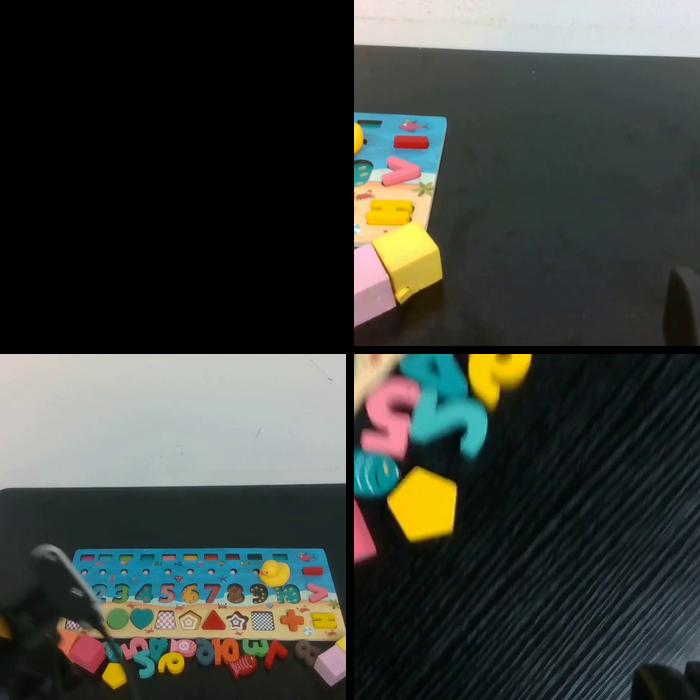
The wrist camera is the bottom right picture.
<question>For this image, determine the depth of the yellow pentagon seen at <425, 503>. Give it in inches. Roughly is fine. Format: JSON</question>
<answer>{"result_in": 12}</answer>
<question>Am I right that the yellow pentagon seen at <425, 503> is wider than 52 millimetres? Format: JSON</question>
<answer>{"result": false}</answer>
